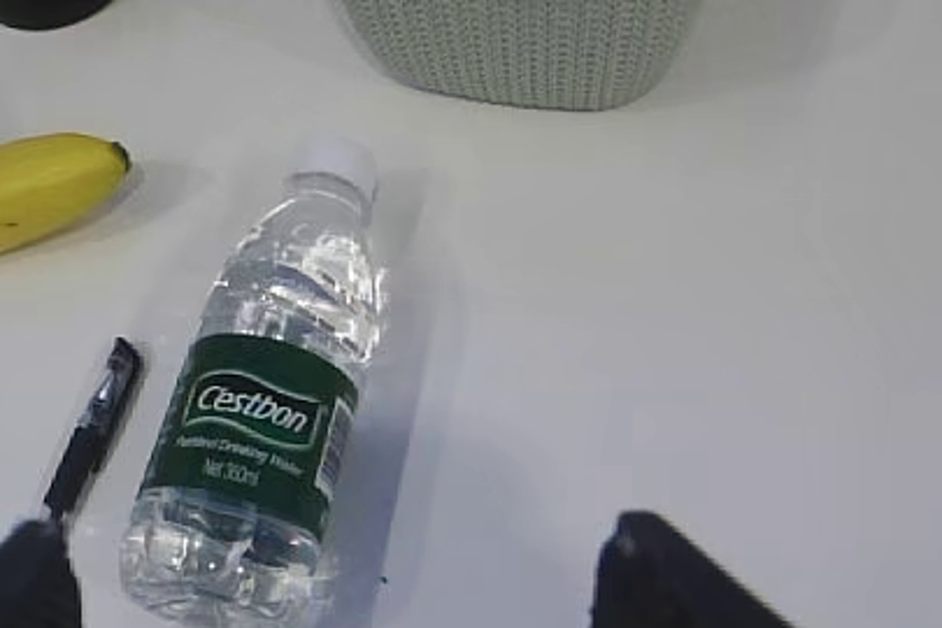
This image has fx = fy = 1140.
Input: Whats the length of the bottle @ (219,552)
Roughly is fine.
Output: 17 cm
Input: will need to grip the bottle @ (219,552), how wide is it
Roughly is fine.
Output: 6 cm
